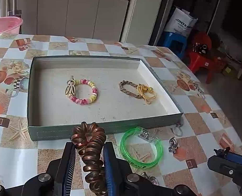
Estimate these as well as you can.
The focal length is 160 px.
Input: Compared to the point at (28,64), how much farther from the lens is the point at (83,3) in metres? Just the number.
Output: 0.96
Input: What depth would a depth sensor at the camera report for the point at (1,90) in metres? Just the number.
Output: 0.26
Input: What distance is there between the point at (83,3) and the point at (28,64) in metres? Just the number.
Output: 1.26
